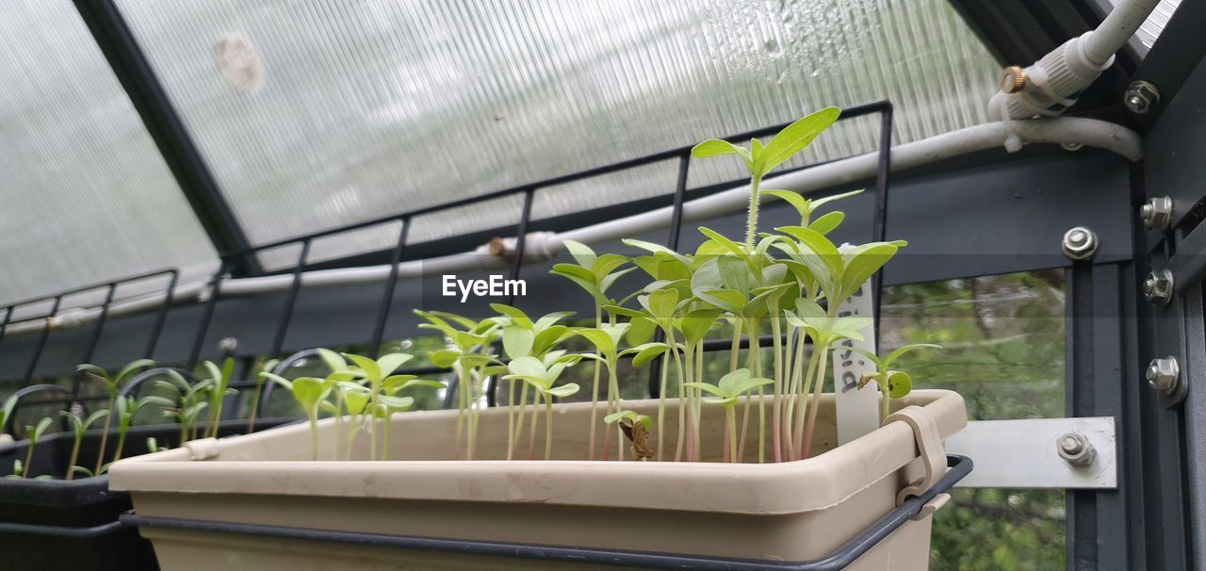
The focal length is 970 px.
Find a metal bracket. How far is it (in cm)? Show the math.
Location: (1036, 453)
Edge pixels: (947, 451), (1116, 455)
Span in the image = √((1116 − 947)² + (455 − 451)²) = 169 px
Actual span ≈ 7.8 cm
Depth = focal length × actual span / span in the image = 970 × 7.8 / 169 = 44.8 cm
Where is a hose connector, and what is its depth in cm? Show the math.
Location: (1048, 82)
Edge pixels: (989, 114), (1112, 56)
Span in the image = √((1112 − 989)² + (114 − 56)²) = 136 px
Actual span ≈ 6.2 cm
Depth = focal length × actual span / span in the image = 970 × 6.2 / 136 = 44.2 cm
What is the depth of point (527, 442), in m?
0.442
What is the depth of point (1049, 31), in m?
0.465
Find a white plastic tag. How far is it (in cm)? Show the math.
Location: (853, 370)
Edge pixels: (852, 439), (862, 284)
Span in the image = √((862 − 852)² + (439 − 284)²) = 155 px
Actual span ≈ 5.4 cm
Depth = focal length × actual span / span in the image = 970 × 5.4 / 155 = 33.8 cm
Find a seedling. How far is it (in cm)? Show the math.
Location: (595, 286)
Edge pixels: (586, 245), (594, 458)
Span in the image = √((594 − 586)² + (458 − 245)²) = 213 px
Actual span ≈ 8.5 cm
Depth = focal length × actual span / span in the image = 970 × 8.5 / 213 = 38.7 cm
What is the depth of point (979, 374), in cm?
48.4
